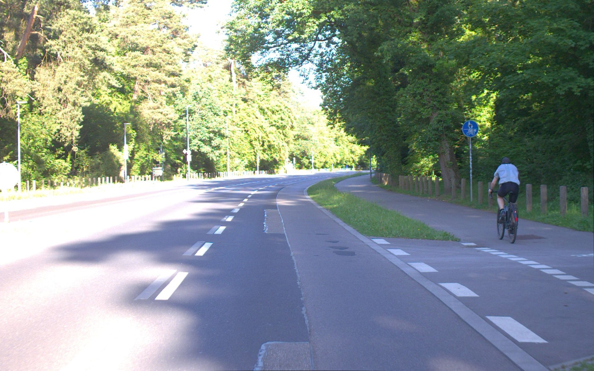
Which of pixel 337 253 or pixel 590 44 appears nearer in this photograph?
pixel 337 253

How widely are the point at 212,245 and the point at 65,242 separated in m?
3.04

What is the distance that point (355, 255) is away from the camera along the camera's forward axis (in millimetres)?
18405

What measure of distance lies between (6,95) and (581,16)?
141 feet

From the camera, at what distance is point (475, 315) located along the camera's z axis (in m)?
10.7

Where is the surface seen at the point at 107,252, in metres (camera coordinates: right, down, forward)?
(-3.32, 1.24, 18.78)

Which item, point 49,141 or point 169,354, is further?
point 49,141

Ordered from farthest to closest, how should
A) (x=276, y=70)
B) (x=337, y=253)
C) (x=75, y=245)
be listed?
(x=276, y=70) → (x=75, y=245) → (x=337, y=253)

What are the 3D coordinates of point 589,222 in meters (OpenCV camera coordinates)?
(6.54, 0.90, 23.51)

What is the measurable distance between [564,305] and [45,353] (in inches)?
230

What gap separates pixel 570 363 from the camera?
8.32 metres

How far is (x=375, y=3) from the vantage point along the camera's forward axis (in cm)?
4357

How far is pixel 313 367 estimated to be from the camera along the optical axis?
26.7 feet

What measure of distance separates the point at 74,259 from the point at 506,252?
7477 millimetres

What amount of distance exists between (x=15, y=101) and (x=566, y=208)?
4337 cm

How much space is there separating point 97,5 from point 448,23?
111 feet

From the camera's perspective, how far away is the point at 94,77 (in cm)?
6878

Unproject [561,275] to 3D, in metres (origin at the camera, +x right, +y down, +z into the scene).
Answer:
(3.65, 1.28, 14.53)

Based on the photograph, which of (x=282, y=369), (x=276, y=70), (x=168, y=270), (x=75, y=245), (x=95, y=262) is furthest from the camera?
(x=276, y=70)

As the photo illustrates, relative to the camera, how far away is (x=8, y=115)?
65.0m

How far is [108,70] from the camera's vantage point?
221ft

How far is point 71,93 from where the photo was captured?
72329 mm

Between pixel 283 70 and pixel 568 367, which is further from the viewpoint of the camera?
pixel 283 70
